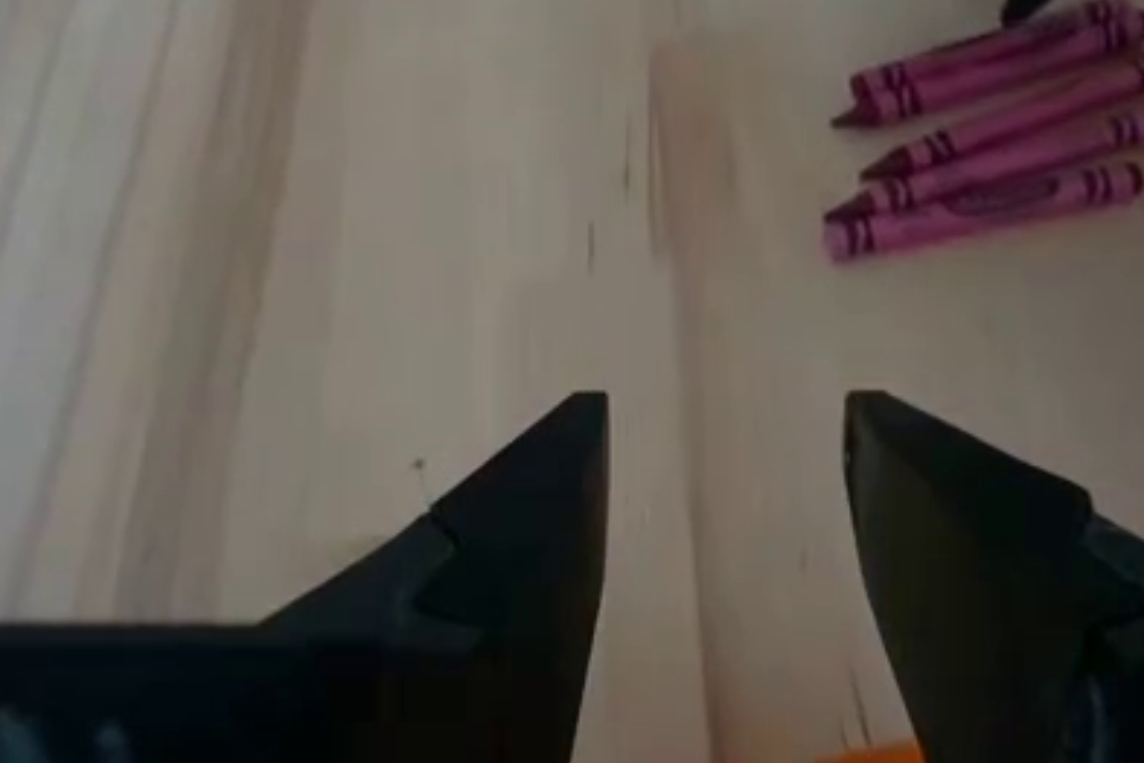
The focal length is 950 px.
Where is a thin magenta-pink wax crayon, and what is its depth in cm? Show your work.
Location: (1069, 193)
Edges: (824, 243), (1141, 178)
Apparent size = sqrt((1141 - 824)^2 + (243 - 178)^2) = 324 px
Physical size ≈ 8.1 cm
Depth = focal length * physical size / apparent size = 950 * 8.1 / 324 = 23.8 cm
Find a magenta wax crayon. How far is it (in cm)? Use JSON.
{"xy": [1017, 39], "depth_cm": 26.0}
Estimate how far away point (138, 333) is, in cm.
25.9
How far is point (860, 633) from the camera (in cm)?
20.0
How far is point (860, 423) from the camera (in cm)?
10.0
